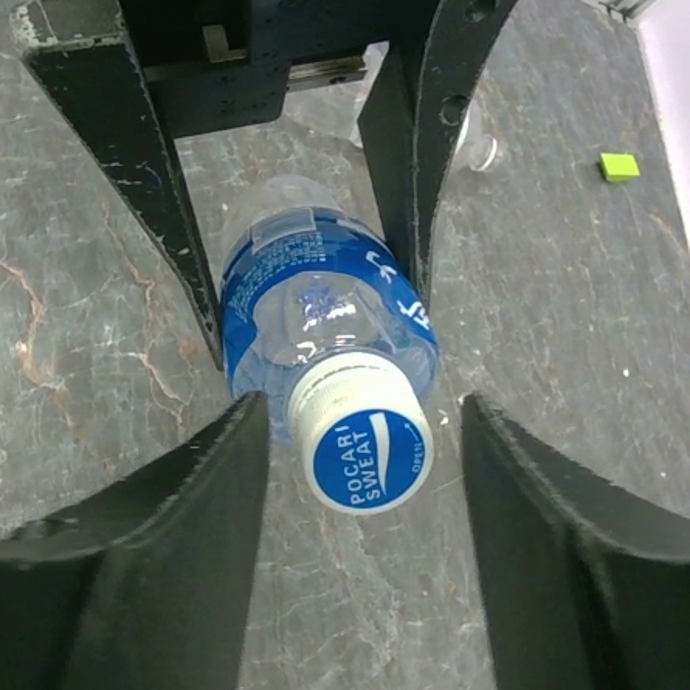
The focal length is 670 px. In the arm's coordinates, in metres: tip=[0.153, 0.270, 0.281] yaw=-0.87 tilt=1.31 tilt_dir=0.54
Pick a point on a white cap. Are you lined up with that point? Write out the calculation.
White cap: pixel (357, 425)
Where the gripper would land if lowered vertically: (363, 401)
Error right in the image ≈ -0.004 m
Error up in the image ≈ -0.007 m
Image right, in the arm's axes = (cos(yaw), sin(yaw)) = (cos(-0.87), sin(-0.87)) = (0.645, -0.764)
Image up, in the arm's axes = (-sin(yaw), cos(yaw)) = (0.764, 0.645)
Move = error right · image right + error up · image up = -0.004 · (0.645, -0.764) + (-0.007) · (0.764, 0.645) = (-0.008, -0.001) m
New position = tip + move = (0.153, 0.270) + (-0.008, -0.001) = (0.145, 0.269) m
Length of the move = √((-0.008)² + (-0.001)²) = 0.008 m
Lined up (within 0.02 m)? 0.008 < 0.02, so yes
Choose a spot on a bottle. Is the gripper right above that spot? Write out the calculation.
Bottle: pixel (331, 343)
Where the gripper would land if lowered vertically: (363, 401)
Error right in the image ≈ -0.001 m
Error up in the image ≈ 0.018 m
Image right, in the arm's axes = (cos(yaw), sin(yaw)) = (cos(-0.87), sin(-0.87)) = (0.645, -0.764)
Image up, in the arm's axes = (-sin(yaw), cos(yaw)) = (0.764, 0.645)
Move = error right · image right + error up · image up = -0.001 · (0.645, -0.764) + 0.018 · (0.764, 0.645) = (0.013, 0.012) m
New position = tip + move = (0.153, 0.270) + (0.013, 0.012) = (0.166, 0.282) m
Length of the move = √(0.013² + 0.012²) = 0.018 m
Lined up (within 0.02 m)? 0.018 < 0.02, so yes
